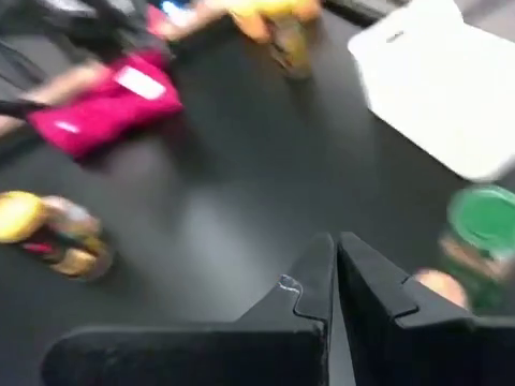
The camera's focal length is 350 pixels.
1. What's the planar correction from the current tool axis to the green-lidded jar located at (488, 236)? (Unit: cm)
Right by 9.3 cm / down by 3.9 cm.
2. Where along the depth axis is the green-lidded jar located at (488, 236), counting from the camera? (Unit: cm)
19.9 cm.
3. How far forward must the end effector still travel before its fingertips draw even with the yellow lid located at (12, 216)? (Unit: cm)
19.3 cm.
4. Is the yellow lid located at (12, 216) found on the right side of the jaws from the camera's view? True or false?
False.
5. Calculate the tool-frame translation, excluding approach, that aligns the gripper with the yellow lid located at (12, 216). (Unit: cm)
Left by 28.1 cm / down by 7.8 cm.
